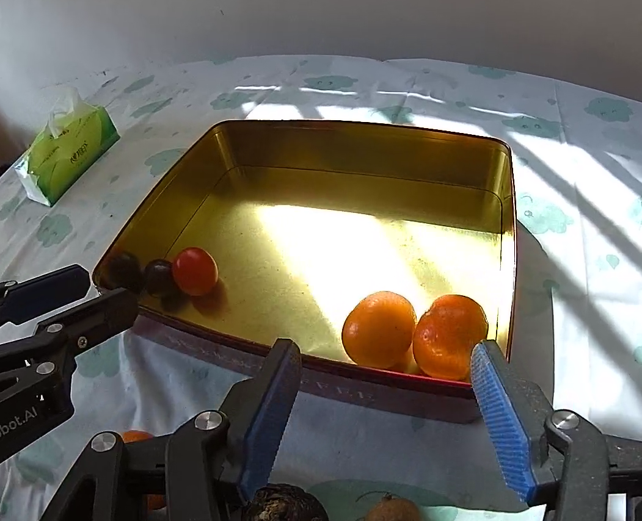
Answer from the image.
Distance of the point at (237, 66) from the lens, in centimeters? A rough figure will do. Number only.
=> 51
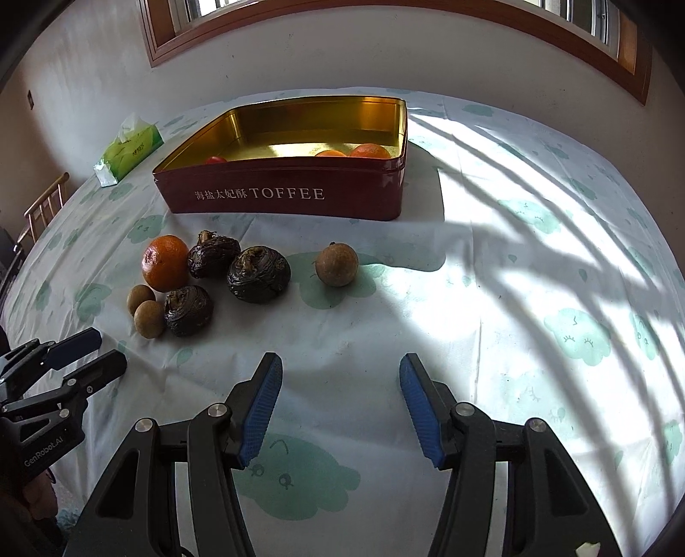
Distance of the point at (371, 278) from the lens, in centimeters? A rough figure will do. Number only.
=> 16
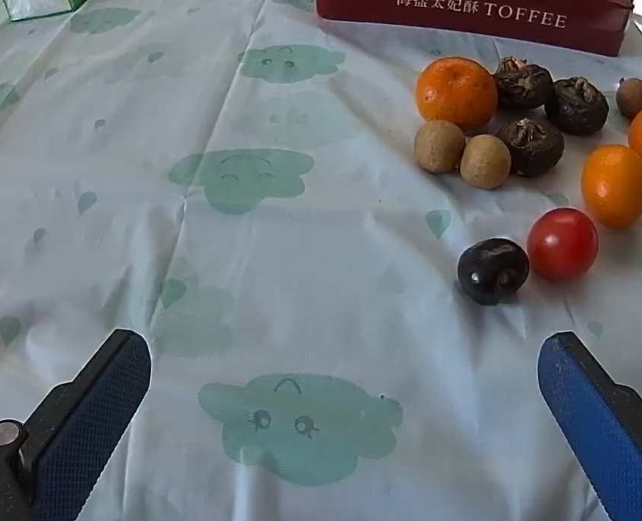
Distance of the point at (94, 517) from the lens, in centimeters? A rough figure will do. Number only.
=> 14
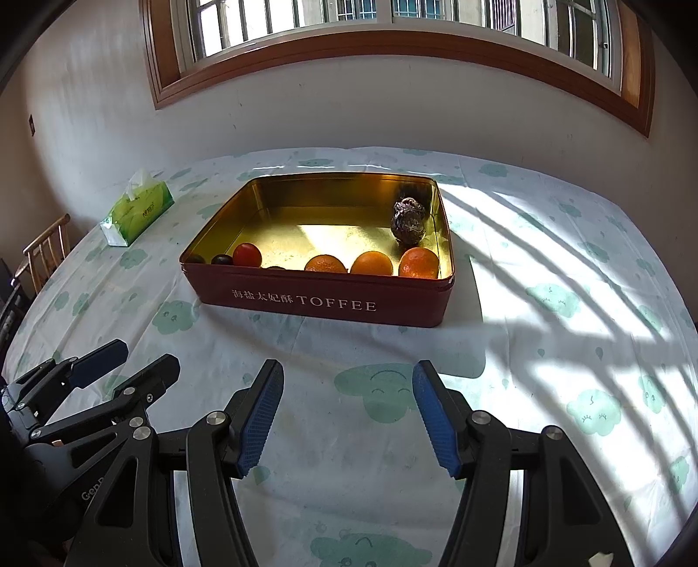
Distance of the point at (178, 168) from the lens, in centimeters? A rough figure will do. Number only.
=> 60
